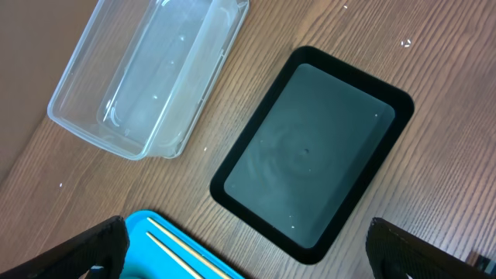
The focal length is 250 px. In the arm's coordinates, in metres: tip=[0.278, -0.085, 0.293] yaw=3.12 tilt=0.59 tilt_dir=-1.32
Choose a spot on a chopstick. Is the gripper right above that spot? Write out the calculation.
Chopstick: pixel (157, 225)
Spot straight below the gripper: (282, 187)
Offset right in the picture ≈ -0.205 m
Offset up in the picture ≈ -0.064 m
Picture right, in the arm's axes = (cos(yaw), sin(yaw)) = (cos(3.12), sin(3.12)) = (-1.000, 0.022)
Picture up, in the arm's axes = (-sin(yaw), cos(yaw)) = (-0.022, -1.000)
Move = offset right * picture right + offset up * picture up = -0.205 * (-1.000, 0.022) + (-0.064) * (-0.022, -1.000) = (0.206, 0.059) m
Target = tip + move = (0.278, -0.085) + (0.206, 0.059) = (0.484, -0.026) m
Length of the move = sqrt(0.206^2 + 0.059^2) = 0.214 m
Lined up (within 0.02 m)? 0.214 >= 0.02, so no
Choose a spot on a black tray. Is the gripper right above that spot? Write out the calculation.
Black tray: pixel (295, 173)
Spot straight below the gripper: (282, 187)
Offset right in the picture ≈ 0.022 m
Offset up in the picture ≈ 0.021 m
Picture right, in the arm's axes = (cos(yaw), sin(yaw)) = (cos(3.12), sin(3.12)) = (-1.000, 0.022)
Picture up, in the arm's axes = (-sin(yaw), cos(yaw)) = (-0.022, -1.000)
Move = offset right * picture right + offset up * picture up = 0.022 * (-1.000, 0.022) + 0.021 * (-0.022, -1.000) = (-0.022, -0.021) m
Target = tip + move = (0.278, -0.085) + (-0.022, -0.021) = (0.256, -0.106) m
Length of the move = sqrt((-0.022)^2 + (-0.021)^2) = 0.030 m
Lined up (within 0.02 m)? 0.030 >= 0.02, so no
